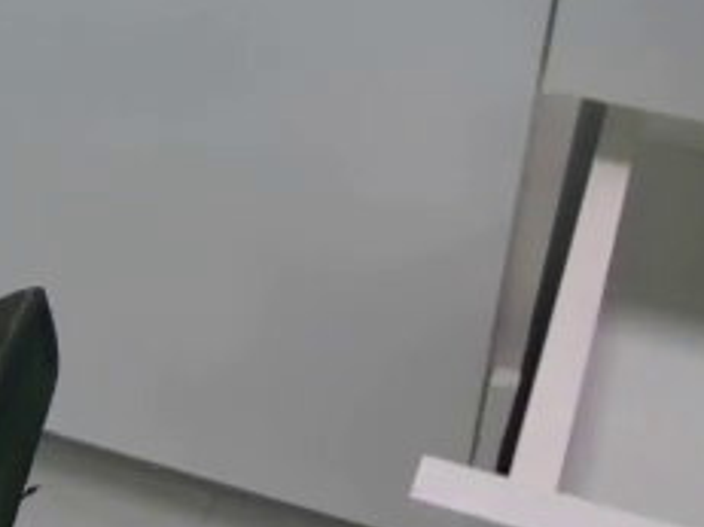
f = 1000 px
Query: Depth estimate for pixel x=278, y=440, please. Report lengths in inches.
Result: 29.4
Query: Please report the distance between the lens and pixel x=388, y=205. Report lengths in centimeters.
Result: 55.2
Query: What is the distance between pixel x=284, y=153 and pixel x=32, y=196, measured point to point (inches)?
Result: 7.5
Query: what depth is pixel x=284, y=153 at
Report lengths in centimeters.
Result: 54.9
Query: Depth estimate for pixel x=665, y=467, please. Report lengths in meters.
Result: 0.524
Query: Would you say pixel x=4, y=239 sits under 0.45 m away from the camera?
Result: Nope.
